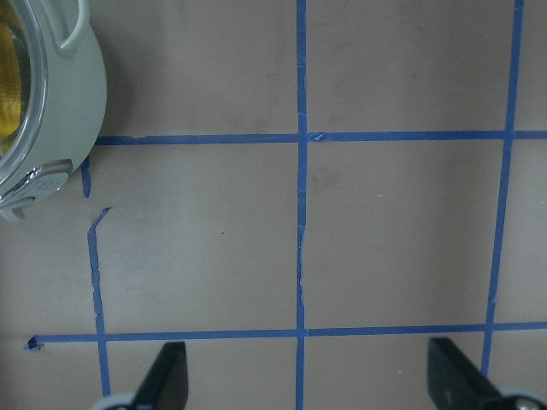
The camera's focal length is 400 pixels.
Input: Guess how far the spot at 473,215 is from the lens. Give it in inches. Write numbers in words.
Output: eighteen inches
Input: If I drew a straight line from the spot at 464,22 to the spot at 67,74, how long would it be (inches)? Write numbers in words.
Output: sixteen inches
Input: I need to know if the spot at 256,352 is closer than 43 inches to the camera.
Output: yes
Input: Find out if the spot at 464,22 is farther than 30 inches from the camera
Output: no
Input: How far back from the lens is the spot at 109,137 (inches)? Write numbers in words.
Output: seventeen inches
Input: Which one's further back, the spot at 426,264 or the spot at 67,74?
Output: the spot at 426,264
Input: Please verify whether the lens is less than 9 inches from the spot at 141,248.
Output: no
